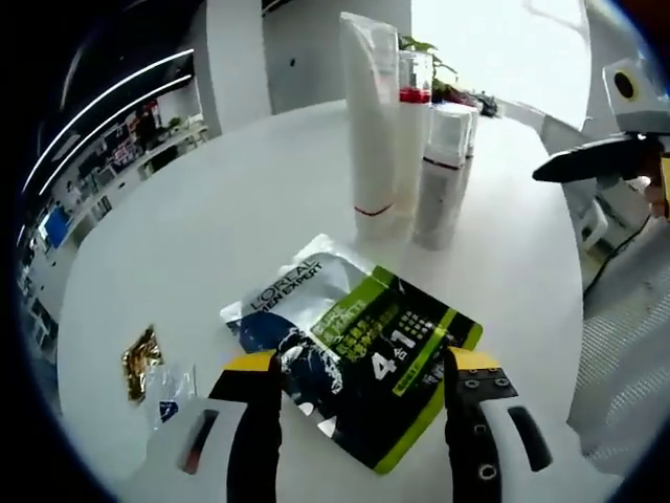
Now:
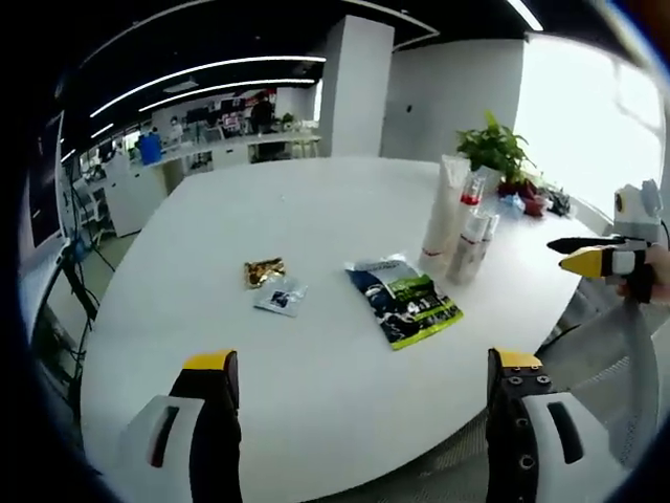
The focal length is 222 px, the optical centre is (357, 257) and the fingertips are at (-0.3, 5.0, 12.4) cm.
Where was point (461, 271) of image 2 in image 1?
[441, 226]
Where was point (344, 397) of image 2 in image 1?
out of view
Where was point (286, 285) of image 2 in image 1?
[167, 386]
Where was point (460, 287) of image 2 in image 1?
[440, 253]
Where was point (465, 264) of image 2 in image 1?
[447, 210]
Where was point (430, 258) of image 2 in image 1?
[374, 218]
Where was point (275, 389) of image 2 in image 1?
out of view
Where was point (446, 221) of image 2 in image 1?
[384, 142]
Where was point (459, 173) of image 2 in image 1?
[383, 47]
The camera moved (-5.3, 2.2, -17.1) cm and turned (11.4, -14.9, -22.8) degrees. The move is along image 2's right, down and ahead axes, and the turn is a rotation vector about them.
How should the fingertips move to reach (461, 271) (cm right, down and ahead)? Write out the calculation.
In image 1: (441, 226)
Lens distortion: too large to triangulate
Depth by eye: about 31.7 cm
Right of the camera: about 16.1 cm
Down from the camera: about 2.2 cm
Offset = (right, down, depth) - fingertips = (16.1, 2.2, 31.7) - (-0.3, 5.0, 12.4) = (16.4, -2.8, 19.3) cm
Would the fingertips close on that exact spot? no
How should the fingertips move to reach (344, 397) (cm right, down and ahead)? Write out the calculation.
In image 1: out of view, so can't triangulate
Depth by eye: about 18.3 cm
Right of the camera: about -1.2 cm
Down from the camera: about 13.5 cm
Offset = (right, down, depth) - fingertips = (-1.2, 13.5, 18.3) - (-0.3, 5.0, 12.4) = (-0.9, 8.5, 5.9) cm
Would the fingertips close on that exact spot? no
